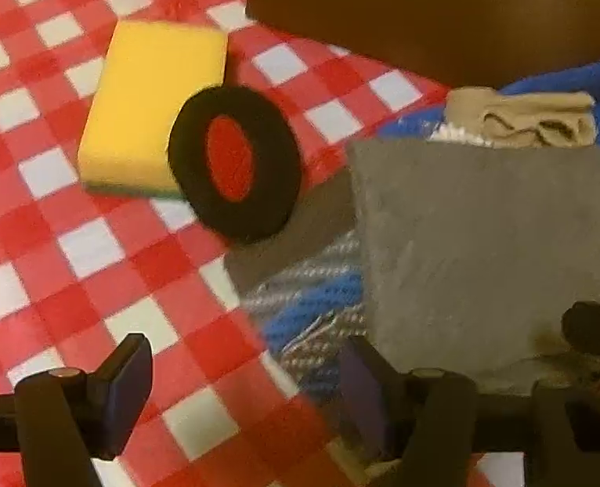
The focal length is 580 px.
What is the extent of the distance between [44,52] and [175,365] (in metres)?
0.23

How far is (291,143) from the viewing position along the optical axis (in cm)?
29.6

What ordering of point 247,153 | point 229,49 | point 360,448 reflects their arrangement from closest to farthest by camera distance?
point 360,448 → point 247,153 → point 229,49

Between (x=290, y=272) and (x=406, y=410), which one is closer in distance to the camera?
(x=406, y=410)

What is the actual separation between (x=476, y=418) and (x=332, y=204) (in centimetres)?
19.6

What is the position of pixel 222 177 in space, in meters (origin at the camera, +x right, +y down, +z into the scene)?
(-0.037, -0.032, 0.277)

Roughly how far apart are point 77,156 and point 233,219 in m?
0.09

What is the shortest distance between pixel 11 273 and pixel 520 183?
263 mm

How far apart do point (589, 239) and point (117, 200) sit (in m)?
0.25

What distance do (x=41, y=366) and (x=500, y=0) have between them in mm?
317

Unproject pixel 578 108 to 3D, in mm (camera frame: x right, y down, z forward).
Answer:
(176, -81, 330)

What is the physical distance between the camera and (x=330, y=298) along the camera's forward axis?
262mm

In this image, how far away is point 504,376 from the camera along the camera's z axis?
0.24 metres

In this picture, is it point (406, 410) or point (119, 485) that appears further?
point (119, 485)

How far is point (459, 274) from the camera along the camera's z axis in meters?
0.25

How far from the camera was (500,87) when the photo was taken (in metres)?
0.37

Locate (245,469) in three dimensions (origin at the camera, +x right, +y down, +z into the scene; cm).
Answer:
(-2.3, 10.1, 24.8)

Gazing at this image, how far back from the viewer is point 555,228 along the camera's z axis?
281 millimetres

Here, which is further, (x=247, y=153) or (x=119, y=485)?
(x=247, y=153)

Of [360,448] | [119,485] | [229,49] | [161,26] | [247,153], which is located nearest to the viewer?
[119,485]

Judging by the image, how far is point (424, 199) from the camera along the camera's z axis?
10.32 inches

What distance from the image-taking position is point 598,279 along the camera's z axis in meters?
0.28

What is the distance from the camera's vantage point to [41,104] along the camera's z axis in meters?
0.32
